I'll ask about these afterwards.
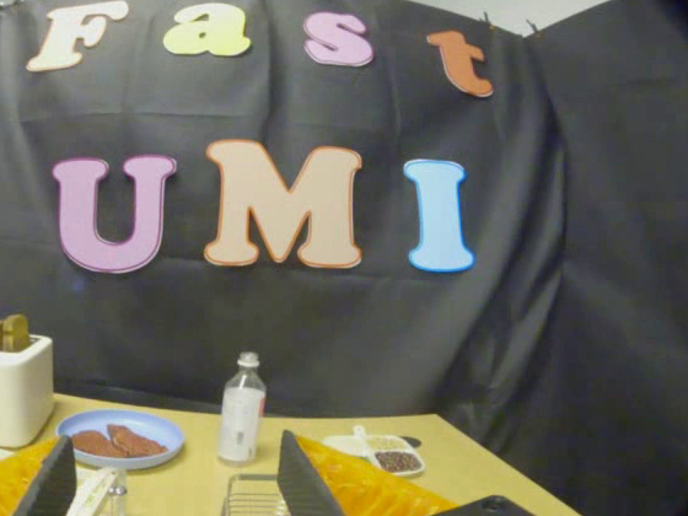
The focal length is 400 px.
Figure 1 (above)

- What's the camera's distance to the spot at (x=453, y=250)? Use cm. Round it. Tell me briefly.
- Approximately 104 cm.
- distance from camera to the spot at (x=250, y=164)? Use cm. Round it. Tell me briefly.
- About 92 cm from the camera.
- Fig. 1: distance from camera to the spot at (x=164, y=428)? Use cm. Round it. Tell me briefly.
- About 58 cm from the camera.
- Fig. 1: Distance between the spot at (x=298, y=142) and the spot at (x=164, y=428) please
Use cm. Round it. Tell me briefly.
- My estimate is 79 cm.
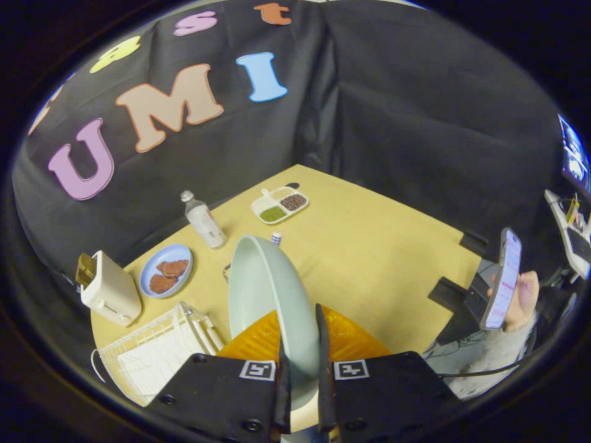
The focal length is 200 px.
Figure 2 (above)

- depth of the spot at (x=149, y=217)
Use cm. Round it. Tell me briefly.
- Close to 71 cm.
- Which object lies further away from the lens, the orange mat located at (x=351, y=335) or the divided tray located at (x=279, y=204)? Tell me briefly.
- The divided tray, it's more distant.
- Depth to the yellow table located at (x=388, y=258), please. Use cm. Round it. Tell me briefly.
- Its depth is about 41 cm.
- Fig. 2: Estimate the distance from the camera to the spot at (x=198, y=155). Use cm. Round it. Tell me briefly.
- The depth is 72 cm.
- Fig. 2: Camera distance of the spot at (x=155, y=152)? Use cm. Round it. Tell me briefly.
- I'd estimate 60 cm.
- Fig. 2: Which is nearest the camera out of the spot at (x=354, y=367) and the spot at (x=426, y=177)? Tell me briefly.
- Going with the spot at (x=354, y=367).
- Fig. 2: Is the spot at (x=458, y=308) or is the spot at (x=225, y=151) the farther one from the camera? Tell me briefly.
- Looks like the spot at (x=225, y=151).
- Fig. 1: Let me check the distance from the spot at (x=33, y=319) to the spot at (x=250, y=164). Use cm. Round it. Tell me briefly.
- It's about 70 cm.
